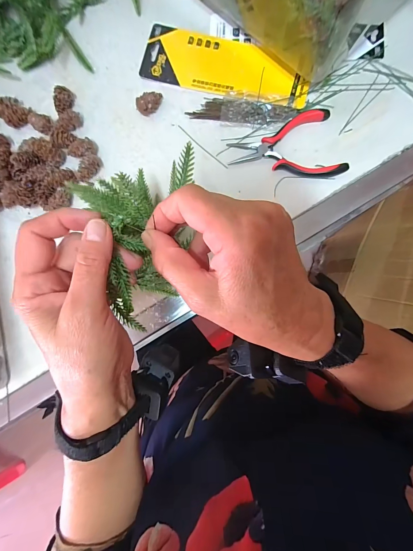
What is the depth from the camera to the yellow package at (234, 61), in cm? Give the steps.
Edges: (145, 50), (309, 84)
Real size across the line of sight ≈ 22.1 cm
Size in pixels = √((309 − 145)² + (84 − 50)²) = 167 px
Focal length ≈ 260 px
Distance = focal length × real size ÷ size in pixels = 260 × 22.1 ÷ 167 = 34.4 cm
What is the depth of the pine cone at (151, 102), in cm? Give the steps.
Edges: (135, 99), (162, 99)
Real size across the line of sight ≈ 3.5 cm
Size in pixels = 162 − 135 = 27 px
Distance = focal length × real size ÷ size in pixels = 260 × 3.5 ÷ 27 = 33.7 cm
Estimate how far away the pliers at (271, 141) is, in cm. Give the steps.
Edges: (226, 146), (328, 109)
Real size across the line of sight ≈ 13.4 cm
Size in pixels = √((328 − 226)² + (146 − 109)²) = 109 px
Distance = focal length × real size ÷ size in pixels = 260 × 13.4 ÷ 109 = 32.0 cm
